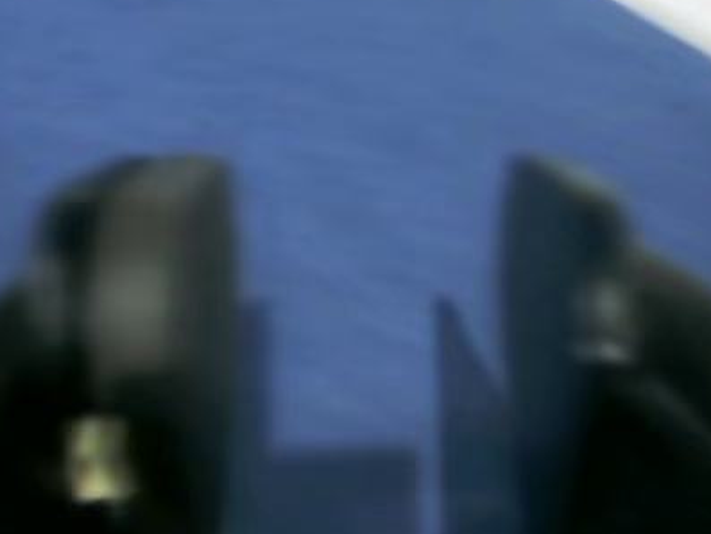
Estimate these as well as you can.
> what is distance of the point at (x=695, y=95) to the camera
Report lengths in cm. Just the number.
16.7
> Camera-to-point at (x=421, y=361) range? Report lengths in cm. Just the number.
16.5
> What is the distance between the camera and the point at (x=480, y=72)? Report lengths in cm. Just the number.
17.2
